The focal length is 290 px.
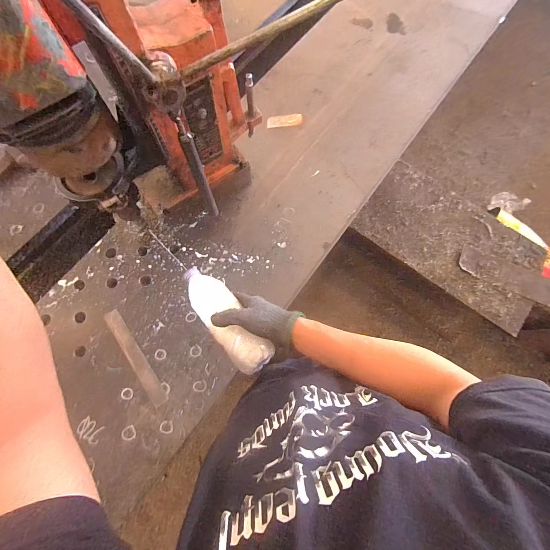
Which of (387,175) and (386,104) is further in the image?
(387,175)

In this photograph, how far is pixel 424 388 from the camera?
0.366 metres

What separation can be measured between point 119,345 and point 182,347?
0.134 m

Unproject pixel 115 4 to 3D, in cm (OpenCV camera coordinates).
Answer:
(-17.1, -29.1, 31.3)

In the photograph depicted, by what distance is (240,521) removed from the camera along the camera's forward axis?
230 millimetres

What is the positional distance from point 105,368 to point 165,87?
21.48 inches

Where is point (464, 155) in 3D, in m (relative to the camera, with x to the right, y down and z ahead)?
(1.105, -0.696, 1.696)

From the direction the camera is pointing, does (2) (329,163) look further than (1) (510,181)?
No

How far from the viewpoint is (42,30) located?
288 mm

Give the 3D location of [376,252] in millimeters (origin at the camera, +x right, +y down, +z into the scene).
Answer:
(512, -114, 1472)

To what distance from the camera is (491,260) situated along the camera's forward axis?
1.136 metres

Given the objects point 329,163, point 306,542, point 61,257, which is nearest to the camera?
point 306,542

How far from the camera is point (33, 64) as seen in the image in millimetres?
298

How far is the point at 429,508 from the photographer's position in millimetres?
181

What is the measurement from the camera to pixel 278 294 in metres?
0.669

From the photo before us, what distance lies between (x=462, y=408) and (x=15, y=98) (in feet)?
1.850

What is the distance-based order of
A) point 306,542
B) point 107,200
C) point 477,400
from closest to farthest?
point 306,542, point 477,400, point 107,200

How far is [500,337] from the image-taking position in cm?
142.3

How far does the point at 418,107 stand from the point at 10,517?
41.31 inches

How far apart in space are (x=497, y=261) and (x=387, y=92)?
0.781 m

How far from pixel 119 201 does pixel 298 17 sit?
0.386 meters

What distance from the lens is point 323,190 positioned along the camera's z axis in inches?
29.70

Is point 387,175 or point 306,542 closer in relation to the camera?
point 306,542
